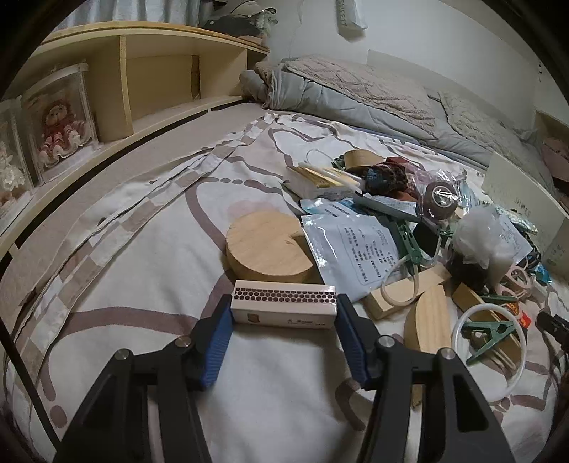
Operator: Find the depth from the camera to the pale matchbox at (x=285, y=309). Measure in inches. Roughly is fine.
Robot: Depth: 4 inches.
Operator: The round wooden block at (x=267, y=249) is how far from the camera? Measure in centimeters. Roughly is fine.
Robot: The camera is 15 centimeters from the round wooden block at (x=267, y=249).
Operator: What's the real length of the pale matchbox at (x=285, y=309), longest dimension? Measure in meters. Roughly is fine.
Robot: Around 0.05 meters long.
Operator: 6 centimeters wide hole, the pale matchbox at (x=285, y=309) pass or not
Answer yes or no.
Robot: yes
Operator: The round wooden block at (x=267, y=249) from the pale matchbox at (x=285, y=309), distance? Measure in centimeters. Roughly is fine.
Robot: Somewhere around 5 centimeters.
